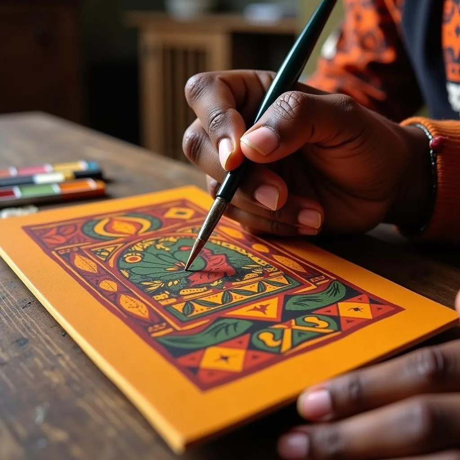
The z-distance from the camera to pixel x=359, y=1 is 66.1 cm.
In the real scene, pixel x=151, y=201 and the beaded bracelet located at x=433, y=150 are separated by 16.1 cm, point to point.
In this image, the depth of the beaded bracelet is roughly 46.4 cm.
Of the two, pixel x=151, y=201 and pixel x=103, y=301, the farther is pixel x=151, y=201.
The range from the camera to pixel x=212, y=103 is 45.6 cm.
